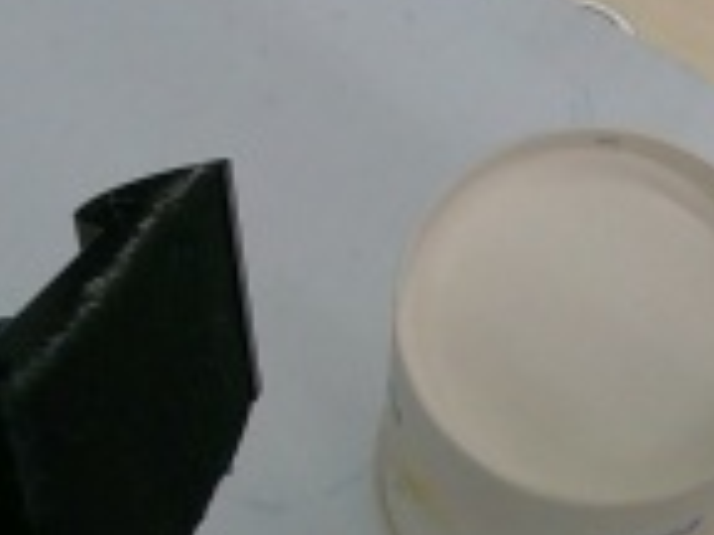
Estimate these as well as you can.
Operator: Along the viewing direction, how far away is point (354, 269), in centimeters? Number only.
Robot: 34
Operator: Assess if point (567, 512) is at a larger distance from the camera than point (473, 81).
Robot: no
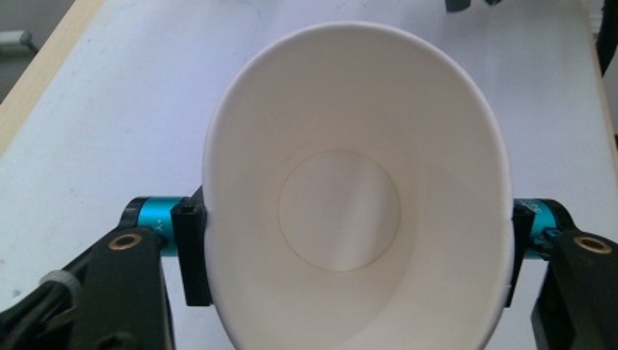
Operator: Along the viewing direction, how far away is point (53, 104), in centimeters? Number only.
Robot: 32
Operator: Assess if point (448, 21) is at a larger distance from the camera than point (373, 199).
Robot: yes
